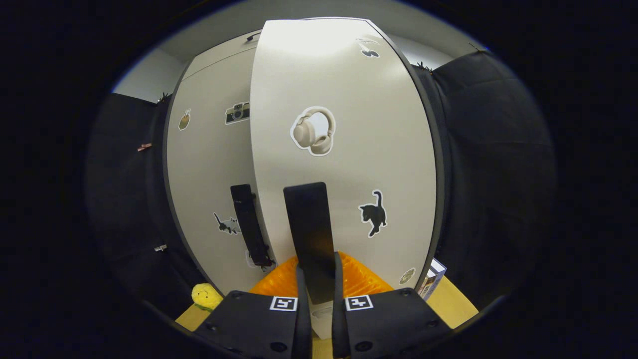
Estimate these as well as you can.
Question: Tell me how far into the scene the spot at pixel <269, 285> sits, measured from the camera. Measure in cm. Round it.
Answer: 8cm

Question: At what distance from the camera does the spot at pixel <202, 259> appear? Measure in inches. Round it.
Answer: 8in

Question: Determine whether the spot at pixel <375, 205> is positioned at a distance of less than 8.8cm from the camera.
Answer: no

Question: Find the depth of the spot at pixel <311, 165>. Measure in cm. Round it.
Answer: 11cm

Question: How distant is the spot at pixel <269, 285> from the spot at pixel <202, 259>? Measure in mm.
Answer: 230mm

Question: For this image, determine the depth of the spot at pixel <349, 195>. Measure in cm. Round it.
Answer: 13cm

